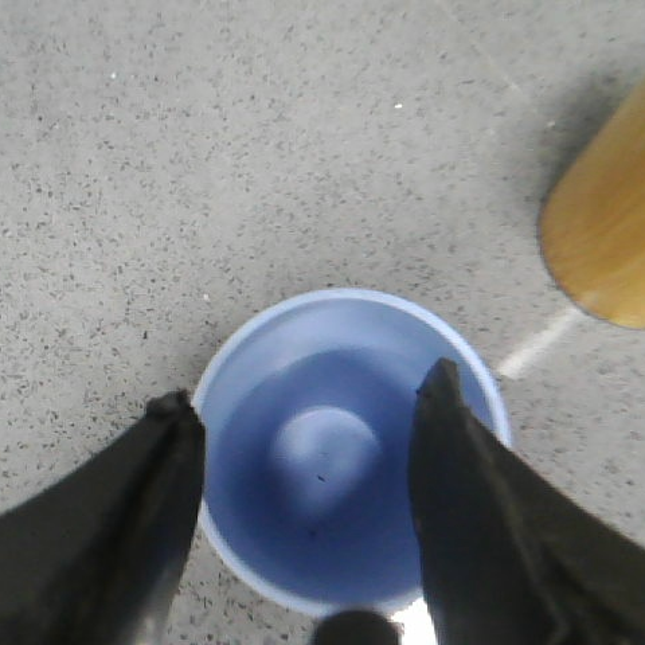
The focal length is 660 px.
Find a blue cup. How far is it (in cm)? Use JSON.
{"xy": [305, 399], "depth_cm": 22.0}
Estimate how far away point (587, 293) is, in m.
0.27
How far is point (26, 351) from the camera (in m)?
0.27
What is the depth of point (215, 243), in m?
0.29
